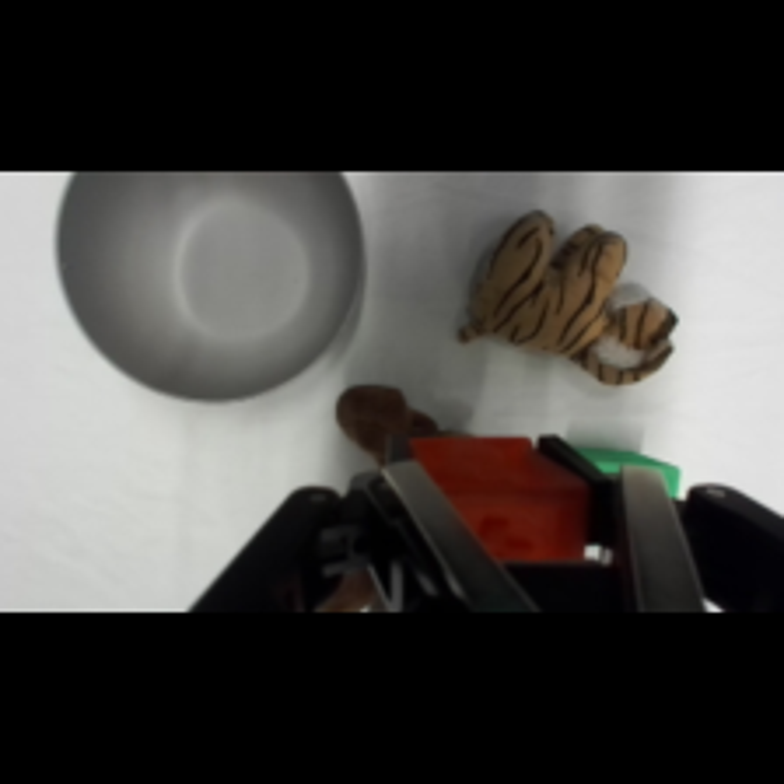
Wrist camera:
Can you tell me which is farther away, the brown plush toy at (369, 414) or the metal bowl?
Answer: metal bowl
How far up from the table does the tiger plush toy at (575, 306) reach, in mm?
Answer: 76
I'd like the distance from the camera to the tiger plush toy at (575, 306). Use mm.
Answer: 252
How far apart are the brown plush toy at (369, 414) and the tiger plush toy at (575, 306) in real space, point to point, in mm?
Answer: 138
